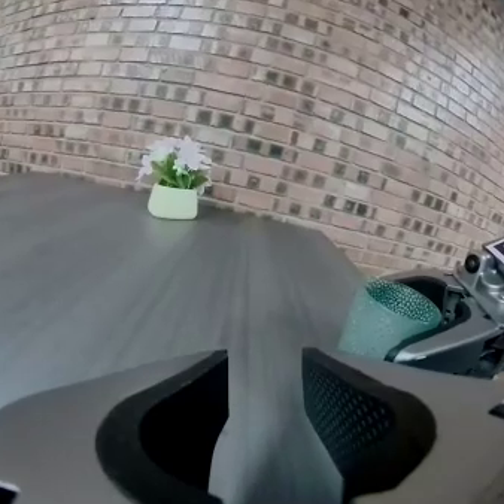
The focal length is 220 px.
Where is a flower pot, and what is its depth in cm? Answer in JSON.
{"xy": [167, 202], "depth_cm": 50.8}
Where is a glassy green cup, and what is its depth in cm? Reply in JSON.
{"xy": [389, 313], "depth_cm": 14.6}
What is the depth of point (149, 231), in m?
0.42
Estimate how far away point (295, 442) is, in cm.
12.9
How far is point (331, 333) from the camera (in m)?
0.27
